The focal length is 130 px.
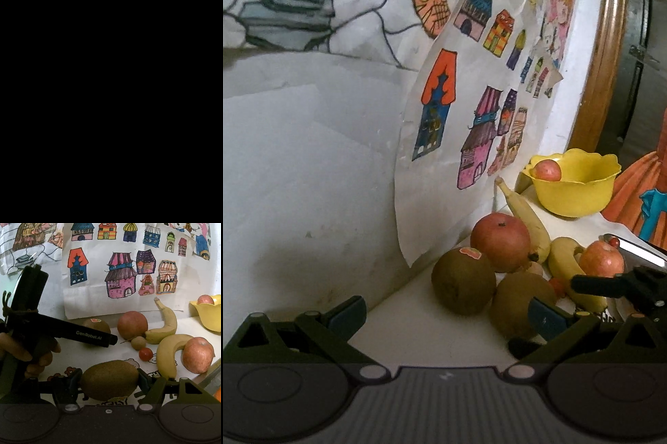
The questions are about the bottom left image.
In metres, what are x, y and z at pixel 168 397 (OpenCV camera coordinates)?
(0.080, 0.087, 0.147)

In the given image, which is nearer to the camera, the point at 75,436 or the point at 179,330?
the point at 75,436

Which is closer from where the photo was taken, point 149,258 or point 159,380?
point 159,380

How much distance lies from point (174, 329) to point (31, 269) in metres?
0.294

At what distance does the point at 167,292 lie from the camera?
0.333 m

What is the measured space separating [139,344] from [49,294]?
0.217 m

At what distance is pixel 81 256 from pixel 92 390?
24.8 centimetres

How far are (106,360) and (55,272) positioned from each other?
0.681 feet

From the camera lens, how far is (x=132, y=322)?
0.838 ft

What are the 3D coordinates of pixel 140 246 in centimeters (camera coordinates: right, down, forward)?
(7.2, -20.6, 24.4)

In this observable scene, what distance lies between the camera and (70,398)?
0.062m

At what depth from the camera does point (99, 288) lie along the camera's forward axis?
27.4 cm

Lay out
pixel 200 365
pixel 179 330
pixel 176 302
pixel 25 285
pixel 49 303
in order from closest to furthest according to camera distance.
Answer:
pixel 25 285 < pixel 200 365 < pixel 49 303 < pixel 179 330 < pixel 176 302

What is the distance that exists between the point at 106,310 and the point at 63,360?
0.149 meters

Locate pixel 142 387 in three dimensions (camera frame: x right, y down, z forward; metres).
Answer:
(0.029, 0.048, 0.105)

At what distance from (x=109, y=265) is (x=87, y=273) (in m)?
0.053

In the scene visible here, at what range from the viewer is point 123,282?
284 mm

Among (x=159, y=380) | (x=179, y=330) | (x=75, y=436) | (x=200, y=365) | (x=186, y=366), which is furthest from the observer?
(x=179, y=330)

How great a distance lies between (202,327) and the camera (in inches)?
13.31

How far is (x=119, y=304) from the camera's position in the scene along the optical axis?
1.003ft

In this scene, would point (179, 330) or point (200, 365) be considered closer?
point (200, 365)

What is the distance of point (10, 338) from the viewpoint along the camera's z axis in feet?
0.399

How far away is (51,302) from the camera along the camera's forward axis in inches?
10.05
